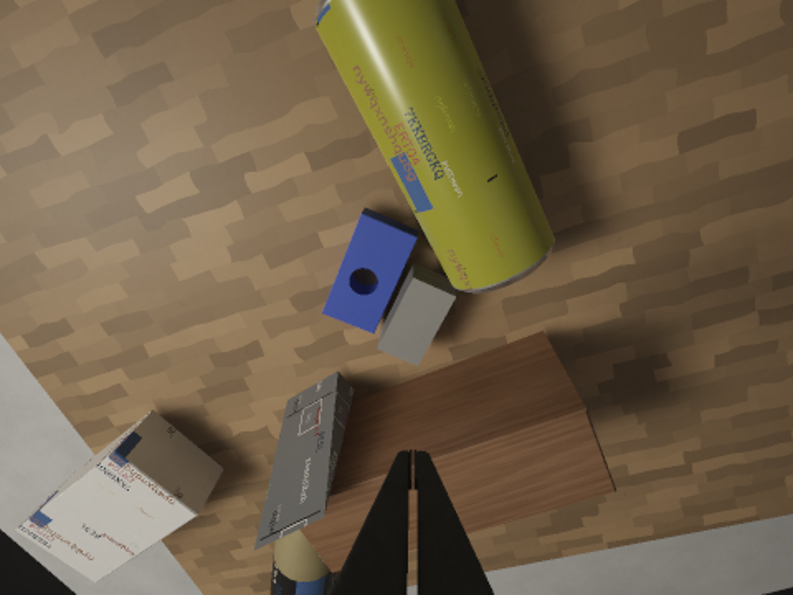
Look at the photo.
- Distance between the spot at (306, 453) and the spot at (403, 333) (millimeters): 82 mm
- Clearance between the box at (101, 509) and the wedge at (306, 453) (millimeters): 76 mm
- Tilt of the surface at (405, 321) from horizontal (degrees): 0°
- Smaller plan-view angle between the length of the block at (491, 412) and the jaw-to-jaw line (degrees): 25°
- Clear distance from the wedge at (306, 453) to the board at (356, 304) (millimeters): 41 mm
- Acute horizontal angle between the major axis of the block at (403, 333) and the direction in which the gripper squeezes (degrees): 65°
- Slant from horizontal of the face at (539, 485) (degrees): 0°
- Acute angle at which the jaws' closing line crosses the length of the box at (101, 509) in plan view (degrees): 39°
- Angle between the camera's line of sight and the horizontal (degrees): 67°
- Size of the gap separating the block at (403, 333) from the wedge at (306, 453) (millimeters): 41 mm
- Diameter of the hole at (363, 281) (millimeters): 16 mm
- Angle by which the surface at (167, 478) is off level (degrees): 89°
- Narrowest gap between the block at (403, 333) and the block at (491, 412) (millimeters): 20 mm
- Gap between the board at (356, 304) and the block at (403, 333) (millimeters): 4 mm
